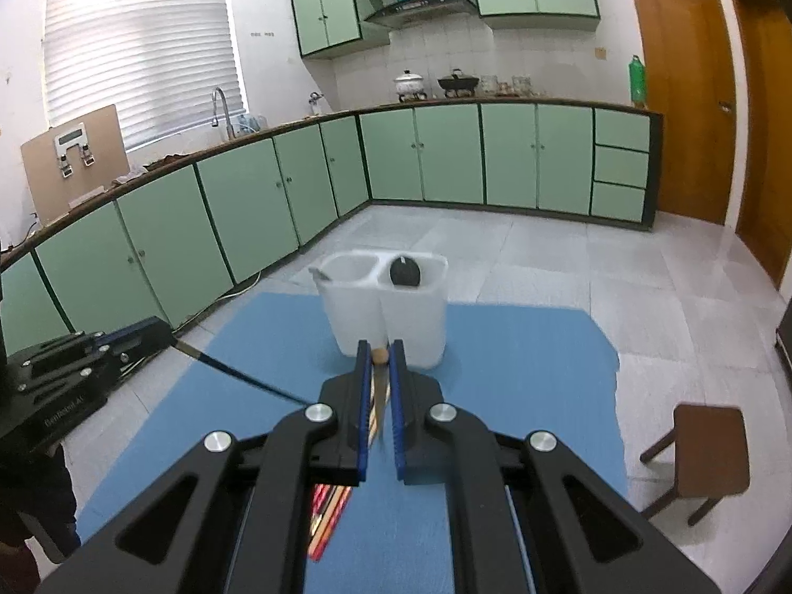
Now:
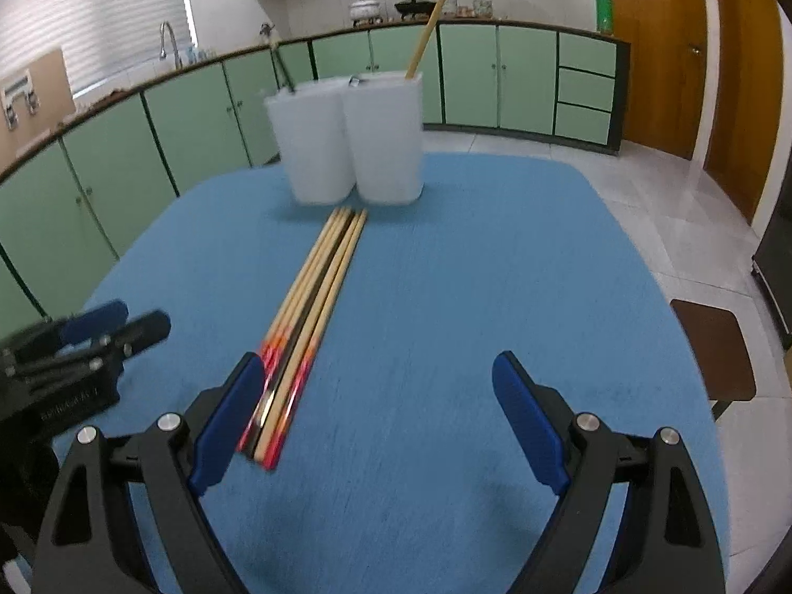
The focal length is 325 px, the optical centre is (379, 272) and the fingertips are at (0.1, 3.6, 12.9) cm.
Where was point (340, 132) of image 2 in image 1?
[377, 313]
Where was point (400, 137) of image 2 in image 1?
[426, 324]
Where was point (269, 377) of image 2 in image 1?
[318, 505]
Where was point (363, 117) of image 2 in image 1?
[396, 309]
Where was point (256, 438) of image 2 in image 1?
[309, 542]
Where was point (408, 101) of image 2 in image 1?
[433, 303]
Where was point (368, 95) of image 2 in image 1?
[400, 296]
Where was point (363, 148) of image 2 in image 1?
[395, 327]
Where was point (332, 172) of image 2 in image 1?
[369, 336]
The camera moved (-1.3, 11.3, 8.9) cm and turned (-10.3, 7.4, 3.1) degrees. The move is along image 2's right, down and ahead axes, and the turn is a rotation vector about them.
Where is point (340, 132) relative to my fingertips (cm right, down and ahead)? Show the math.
In image 1: (377, 313)
Lens distortion: too large to triangulate
Depth by eye ≈ 28.6 cm
Right of the camera ≈ -3.7 cm
Down from the camera ≈ -13.3 cm
Offset = (right, down, depth) − fingertips = (-3.7, -13.3, 28.6) − (0.1, 3.6, 12.9) = (-3.8, -16.9, 15.7) cm
Between the fingers? no
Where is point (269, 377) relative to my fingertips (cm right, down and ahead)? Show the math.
In image 1: (318, 505)
Lens distortion: too large to triangulate
Depth by eye ≈ 18.0 cm
Right of the camera ≈ -6.6 cm
Down from the camera ≈ 6.4 cm
Offset = (right, down, depth) − fingertips = (-6.6, 6.4, 18.0) − (0.1, 3.6, 12.9) = (-6.7, 2.8, 5.1) cm
Between the fingers? no
